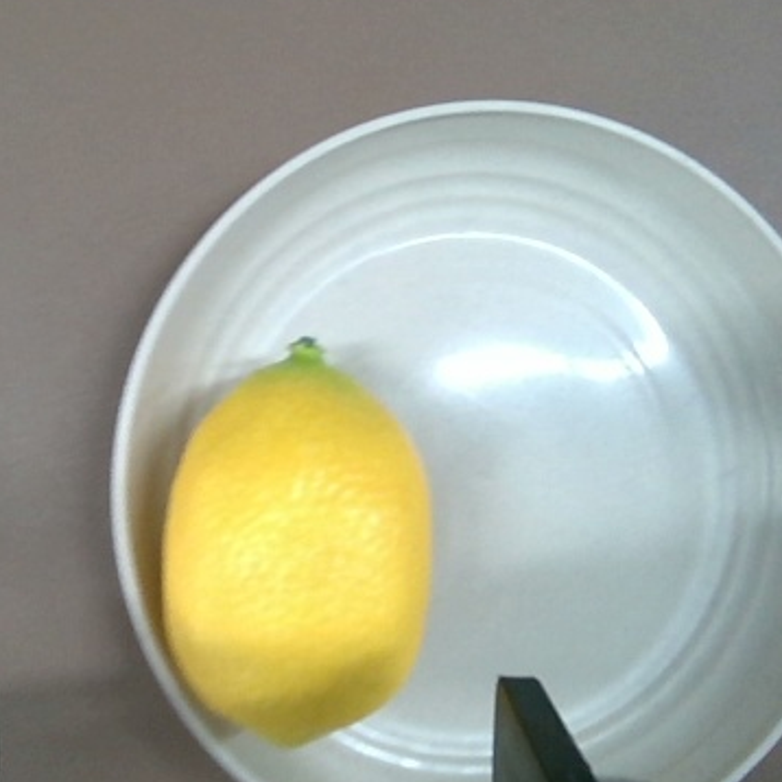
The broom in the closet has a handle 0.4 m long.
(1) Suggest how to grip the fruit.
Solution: Gently, around its middle
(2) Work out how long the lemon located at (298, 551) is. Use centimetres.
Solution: 9.5 cm
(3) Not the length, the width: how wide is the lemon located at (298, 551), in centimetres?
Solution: 6.0 cm
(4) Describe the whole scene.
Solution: A yellow lemon with a green stem end rests in a shallow, pale round bowl. The bowl sits on a plain grey-brown surface and reflects a bright light. A dark gripper finger pokes in from the bottom edge.
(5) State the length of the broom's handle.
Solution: 0.4 m
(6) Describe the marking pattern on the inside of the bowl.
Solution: Concentric circular ridges
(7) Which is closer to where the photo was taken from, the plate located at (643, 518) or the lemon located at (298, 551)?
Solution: the lemon
